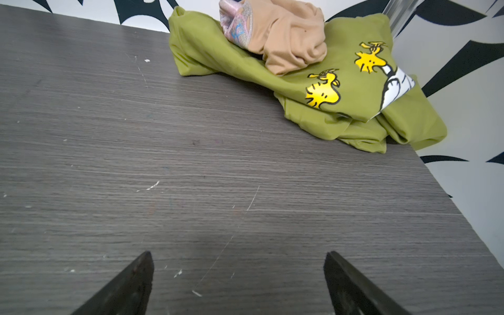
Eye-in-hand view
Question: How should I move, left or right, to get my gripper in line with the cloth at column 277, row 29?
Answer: right

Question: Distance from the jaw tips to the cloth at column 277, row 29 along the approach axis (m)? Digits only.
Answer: 0.165

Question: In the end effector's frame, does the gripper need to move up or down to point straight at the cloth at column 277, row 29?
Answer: up

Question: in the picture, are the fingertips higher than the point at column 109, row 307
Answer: yes

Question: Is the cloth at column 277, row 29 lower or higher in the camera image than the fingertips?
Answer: higher

